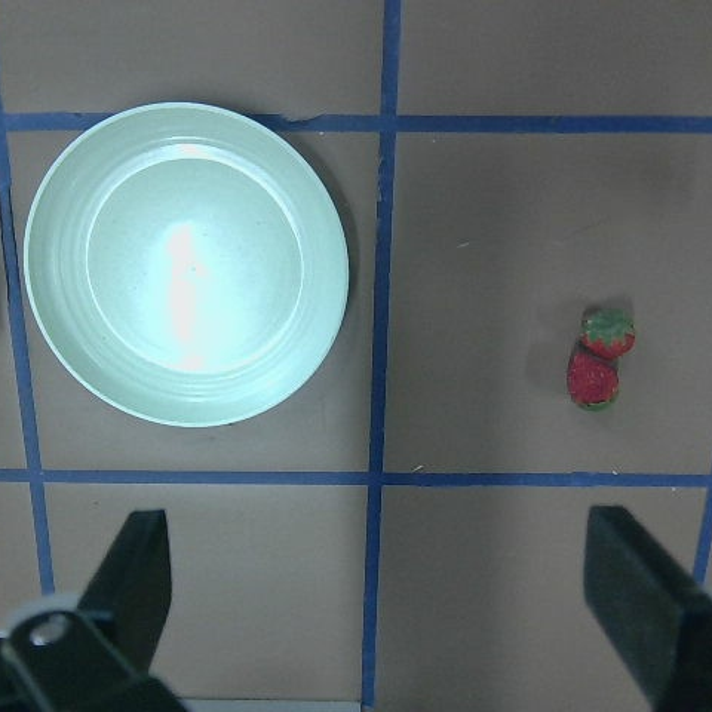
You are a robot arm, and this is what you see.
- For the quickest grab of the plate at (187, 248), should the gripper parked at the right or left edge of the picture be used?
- Left.
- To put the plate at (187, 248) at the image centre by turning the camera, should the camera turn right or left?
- Left.
